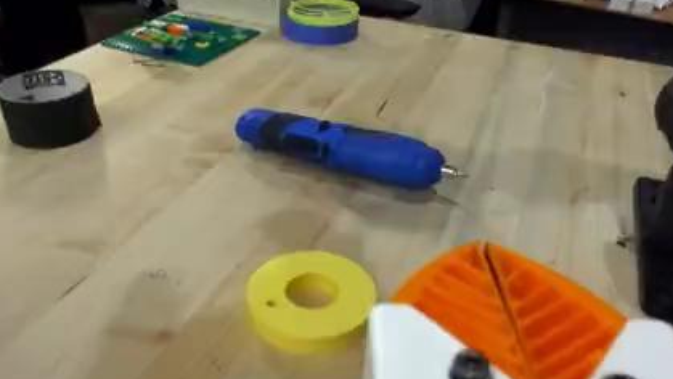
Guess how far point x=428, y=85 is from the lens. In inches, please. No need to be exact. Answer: Point x=428, y=85 sits about 30 inches away.
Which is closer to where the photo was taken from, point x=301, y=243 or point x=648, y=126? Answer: Point x=301, y=243 sits closer.
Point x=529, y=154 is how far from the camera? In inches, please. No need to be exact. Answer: I'd say 24 inches.
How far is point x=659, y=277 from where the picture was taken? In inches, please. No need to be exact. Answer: The camera is 17 inches from point x=659, y=277.
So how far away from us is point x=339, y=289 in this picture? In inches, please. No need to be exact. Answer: 16 inches.
